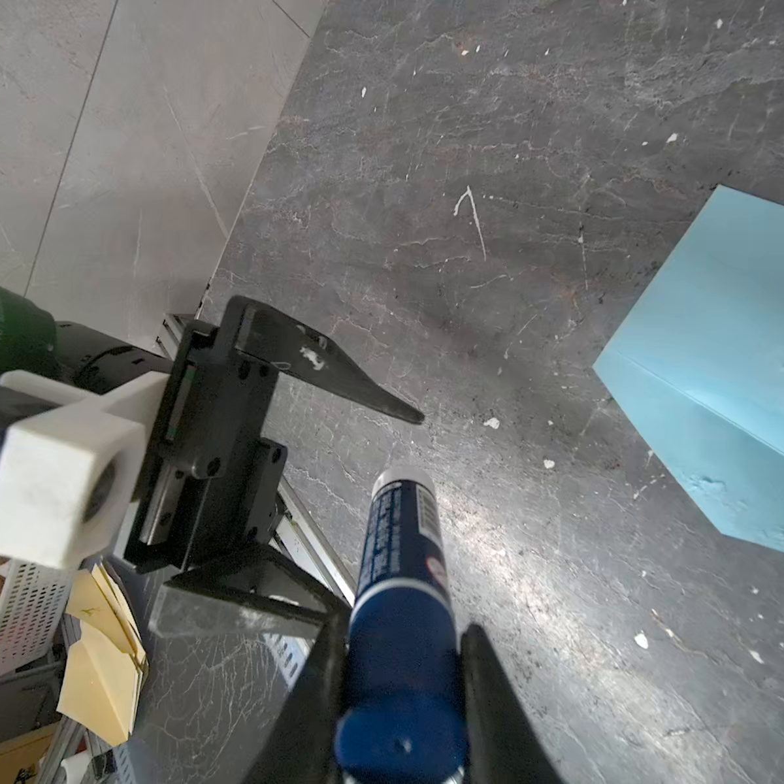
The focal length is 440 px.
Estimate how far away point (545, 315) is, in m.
0.328
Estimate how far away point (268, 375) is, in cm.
21.1
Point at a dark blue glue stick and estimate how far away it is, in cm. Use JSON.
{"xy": [402, 741], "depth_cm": 7.5}
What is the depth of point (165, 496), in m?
0.187
